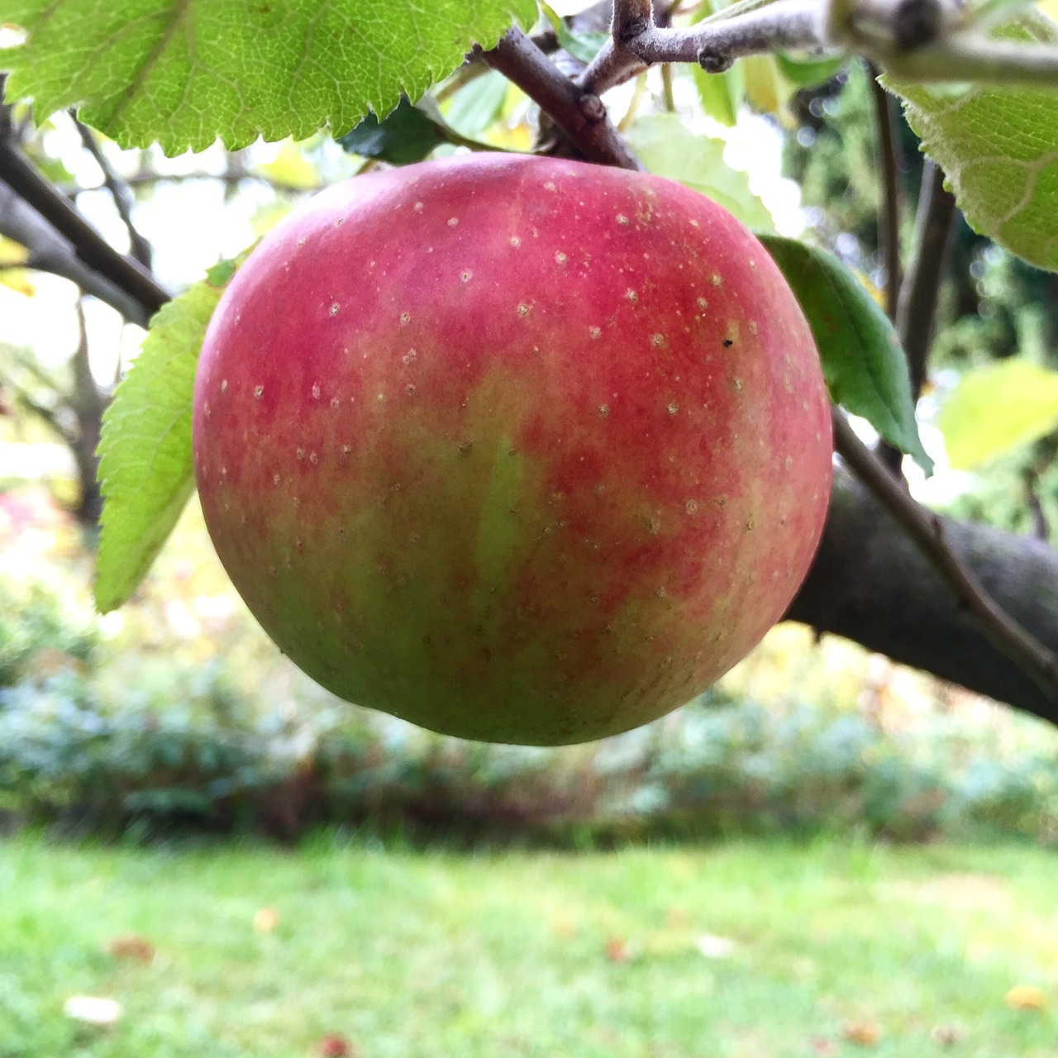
Q1. what is distance of the point at column 812, row 423 to the camera
[1] 9.7 cm
[2] 90.9 cm
[3] 20.4 cm
[4] 43.1 cm
A1. [3] 20.4 cm

Q2. How far away from the viewer does the green leaf at column 152, row 442 sit?
[1] 9.2 cm
[2] 5.8 cm
[3] 23.7 cm
[4] 14.8 cm
A2. [3] 23.7 cm

Q3. distance camera the apple
[1] 18.5 cm
[2] 8.5 cm
A3. [1] 18.5 cm

